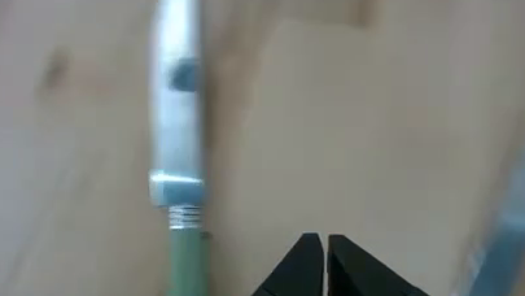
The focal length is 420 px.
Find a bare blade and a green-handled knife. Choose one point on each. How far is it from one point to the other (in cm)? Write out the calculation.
Bare blade: at (494, 265), depth ≈ 14.9 cm
Green-handled knife: at (176, 173), depth ≈ 16.2 cm
Difference in the image plane ≈ 12.1 cm
Depth difference = 16.2 - 14.9 = 1.3 cm
Total distance = √(difference in the image plane² + depth difference²) = √(12.1² + 1.3²) = 12.2 cm
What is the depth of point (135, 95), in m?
0.173
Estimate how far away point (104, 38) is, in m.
0.181
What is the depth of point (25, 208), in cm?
16.1
